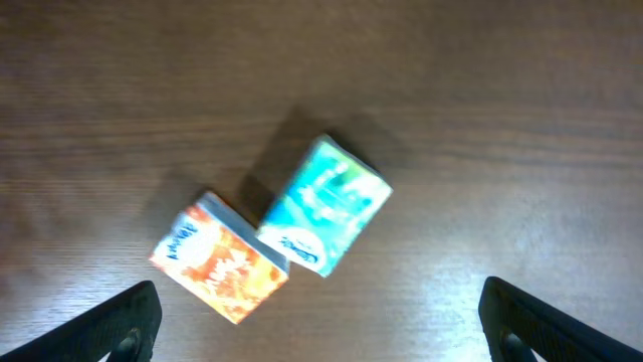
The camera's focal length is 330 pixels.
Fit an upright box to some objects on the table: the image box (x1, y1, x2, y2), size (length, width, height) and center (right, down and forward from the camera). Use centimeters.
1. orange small box: [150, 192, 288, 324]; [7.3, 5.5, 2.7]; [-6.3, 4.8, 21.5] cm

